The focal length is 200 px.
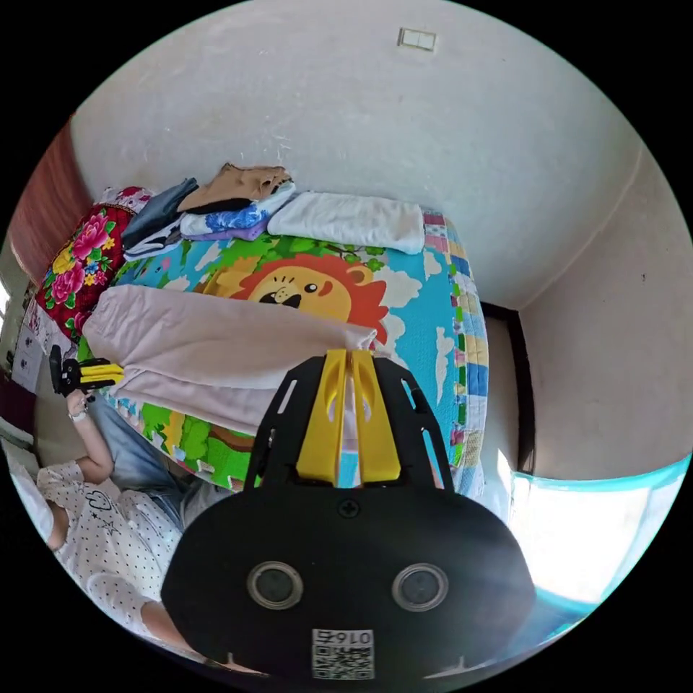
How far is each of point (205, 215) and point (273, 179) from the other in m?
0.333

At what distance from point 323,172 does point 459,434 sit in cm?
120.6

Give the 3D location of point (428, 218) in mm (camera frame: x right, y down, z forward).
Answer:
(373, -640, 799)

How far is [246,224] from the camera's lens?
2.017 feet

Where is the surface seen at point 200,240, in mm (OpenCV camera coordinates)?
(-710, -535, 722)

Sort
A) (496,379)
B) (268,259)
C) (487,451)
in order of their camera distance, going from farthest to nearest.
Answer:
(496,379) > (487,451) > (268,259)

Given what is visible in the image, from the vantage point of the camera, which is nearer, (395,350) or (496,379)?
(395,350)

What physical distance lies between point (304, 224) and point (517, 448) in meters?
1.969

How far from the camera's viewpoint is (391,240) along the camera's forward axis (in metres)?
0.611

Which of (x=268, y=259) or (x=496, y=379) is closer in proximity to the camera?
(x=268, y=259)

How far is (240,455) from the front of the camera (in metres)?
0.399

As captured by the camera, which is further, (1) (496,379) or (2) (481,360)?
(1) (496,379)

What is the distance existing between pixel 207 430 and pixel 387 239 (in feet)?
2.548

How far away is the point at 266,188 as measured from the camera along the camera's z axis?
57.8 centimetres

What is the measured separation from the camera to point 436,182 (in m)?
0.723

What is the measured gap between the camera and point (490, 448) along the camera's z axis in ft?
3.806

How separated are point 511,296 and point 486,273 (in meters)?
0.381

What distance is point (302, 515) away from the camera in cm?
4.3

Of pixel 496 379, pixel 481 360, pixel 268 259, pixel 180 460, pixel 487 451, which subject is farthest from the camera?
pixel 496 379

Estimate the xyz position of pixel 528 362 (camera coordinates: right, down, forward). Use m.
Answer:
(1.451, 0.067, 1.275)

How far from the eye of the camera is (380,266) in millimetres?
641

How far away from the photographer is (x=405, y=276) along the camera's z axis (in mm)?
621

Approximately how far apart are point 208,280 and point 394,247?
680mm
